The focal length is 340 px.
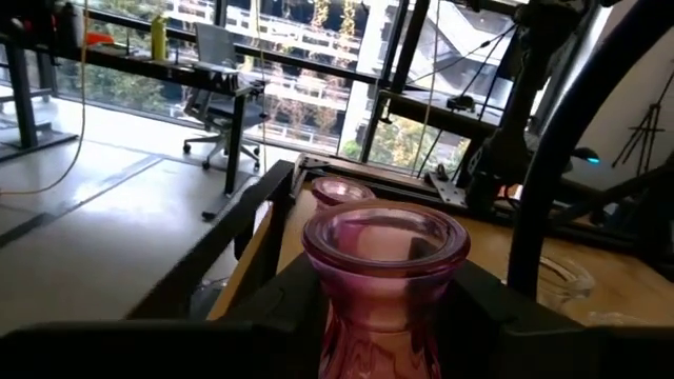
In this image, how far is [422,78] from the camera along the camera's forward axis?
1.250 meters

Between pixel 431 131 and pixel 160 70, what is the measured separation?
136.2 centimetres

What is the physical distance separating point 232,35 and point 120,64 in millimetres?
1234

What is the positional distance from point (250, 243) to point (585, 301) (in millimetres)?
492

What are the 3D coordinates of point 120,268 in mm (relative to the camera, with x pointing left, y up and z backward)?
(934, -324, -1436)

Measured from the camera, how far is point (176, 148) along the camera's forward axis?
8.805 feet

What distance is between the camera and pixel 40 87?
9.094 ft

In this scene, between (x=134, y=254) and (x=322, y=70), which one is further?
(x=322, y=70)

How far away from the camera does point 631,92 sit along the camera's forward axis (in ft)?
10.092

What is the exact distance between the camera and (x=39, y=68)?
9.071 ft

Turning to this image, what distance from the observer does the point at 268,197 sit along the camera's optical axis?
17.5 centimetres

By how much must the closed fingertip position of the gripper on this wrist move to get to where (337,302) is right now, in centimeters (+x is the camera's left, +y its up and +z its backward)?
(1.1, -0.7, 2.9)

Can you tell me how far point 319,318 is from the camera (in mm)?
75

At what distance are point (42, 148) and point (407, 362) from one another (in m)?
2.862

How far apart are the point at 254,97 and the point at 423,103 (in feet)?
4.339

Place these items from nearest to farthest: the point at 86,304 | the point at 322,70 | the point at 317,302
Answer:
1. the point at 317,302
2. the point at 86,304
3. the point at 322,70

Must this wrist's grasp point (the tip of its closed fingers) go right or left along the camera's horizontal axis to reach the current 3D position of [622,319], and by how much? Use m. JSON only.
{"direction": "right", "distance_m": 0.392}

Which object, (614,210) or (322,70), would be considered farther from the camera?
(322,70)

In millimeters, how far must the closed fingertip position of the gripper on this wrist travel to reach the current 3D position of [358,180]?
582

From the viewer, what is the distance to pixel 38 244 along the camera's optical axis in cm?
145.1

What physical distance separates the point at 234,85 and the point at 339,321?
1.835 metres

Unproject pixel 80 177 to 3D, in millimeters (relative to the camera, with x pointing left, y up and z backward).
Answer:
(1532, 91, -1990)

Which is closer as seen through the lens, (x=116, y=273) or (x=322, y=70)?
(x=116, y=273)

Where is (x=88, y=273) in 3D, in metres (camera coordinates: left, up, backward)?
(1.024, -0.327, -1.374)

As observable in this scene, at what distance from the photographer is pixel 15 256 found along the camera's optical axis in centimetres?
136.5

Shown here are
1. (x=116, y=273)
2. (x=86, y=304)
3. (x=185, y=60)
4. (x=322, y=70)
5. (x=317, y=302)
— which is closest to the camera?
(x=317, y=302)

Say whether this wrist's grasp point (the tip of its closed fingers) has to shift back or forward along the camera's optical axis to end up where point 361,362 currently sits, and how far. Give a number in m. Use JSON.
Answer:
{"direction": "back", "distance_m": 0.026}
